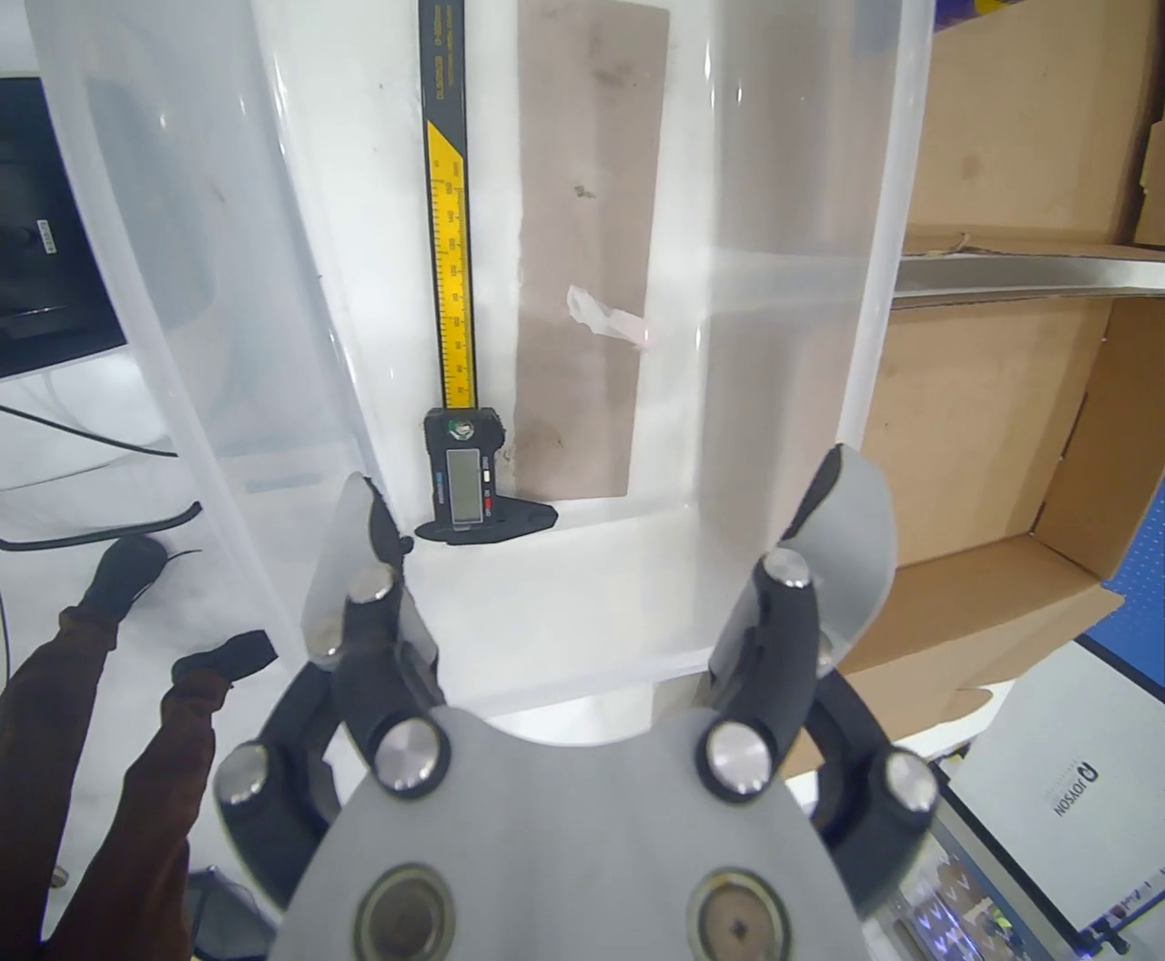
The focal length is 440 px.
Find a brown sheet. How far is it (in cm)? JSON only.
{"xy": [589, 227], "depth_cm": 18.6}
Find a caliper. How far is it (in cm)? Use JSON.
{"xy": [450, 271], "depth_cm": 17.5}
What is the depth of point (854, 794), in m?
0.07
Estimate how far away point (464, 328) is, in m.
0.18
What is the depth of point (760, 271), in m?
0.17
